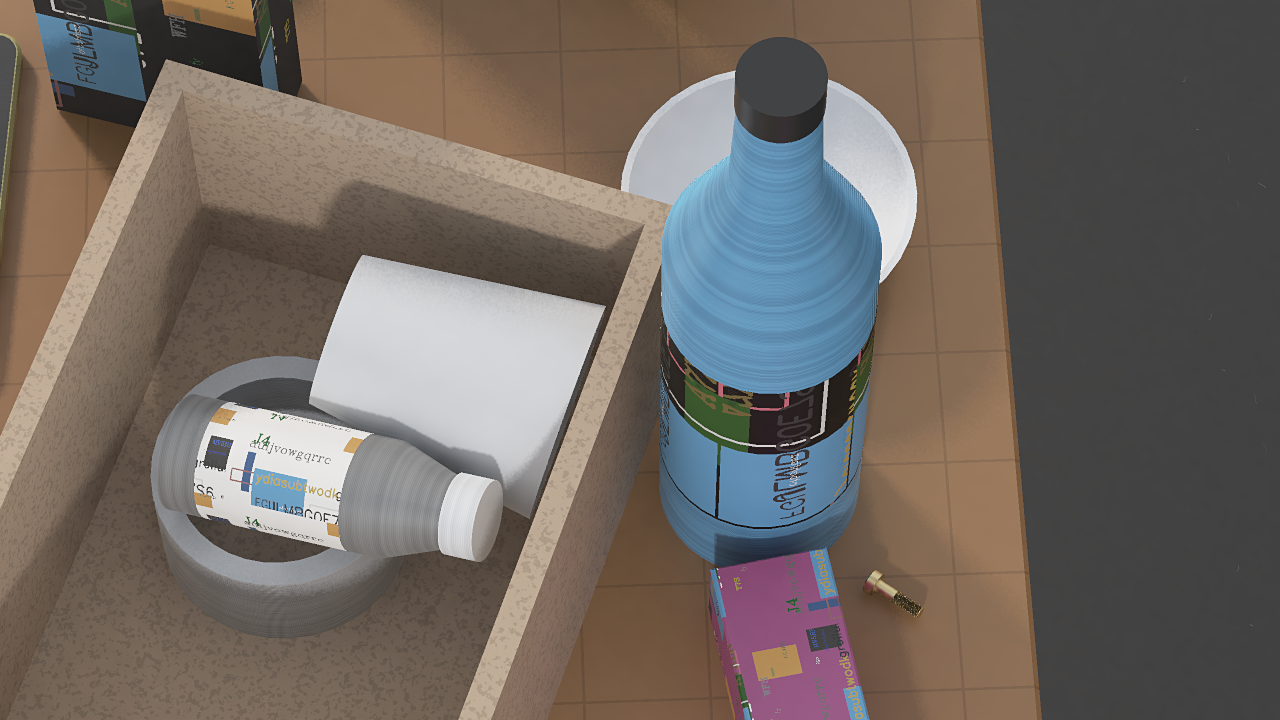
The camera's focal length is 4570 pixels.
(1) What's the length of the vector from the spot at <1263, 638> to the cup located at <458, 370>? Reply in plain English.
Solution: My estimate is 1.16m.
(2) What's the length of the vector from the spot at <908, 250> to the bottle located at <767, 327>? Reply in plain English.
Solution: My estimate is 0.24m.
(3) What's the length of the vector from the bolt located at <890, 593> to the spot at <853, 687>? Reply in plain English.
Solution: My estimate is 0.06m.
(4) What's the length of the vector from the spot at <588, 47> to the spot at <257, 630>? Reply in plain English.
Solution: My estimate is 0.29m.
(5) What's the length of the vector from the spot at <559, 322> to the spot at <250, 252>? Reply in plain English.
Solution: My estimate is 0.18m.
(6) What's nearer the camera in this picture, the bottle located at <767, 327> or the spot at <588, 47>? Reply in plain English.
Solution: I'd say the bottle located at <767, 327>.
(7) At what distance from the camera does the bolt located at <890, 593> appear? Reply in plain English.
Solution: Roughly 1.71m from the viewpoint.
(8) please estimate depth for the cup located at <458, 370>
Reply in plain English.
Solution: It's roughly 1.64m from the lens.
